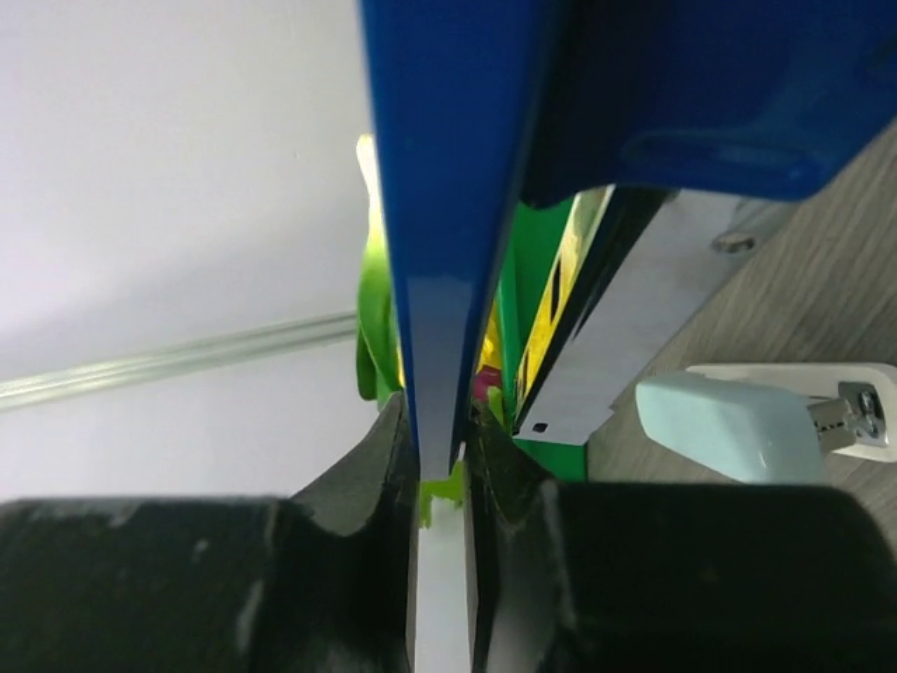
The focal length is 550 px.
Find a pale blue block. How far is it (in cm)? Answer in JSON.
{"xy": [749, 431], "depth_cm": 15.5}
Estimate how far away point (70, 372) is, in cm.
66.1
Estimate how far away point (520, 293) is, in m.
0.350
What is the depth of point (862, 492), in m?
0.181
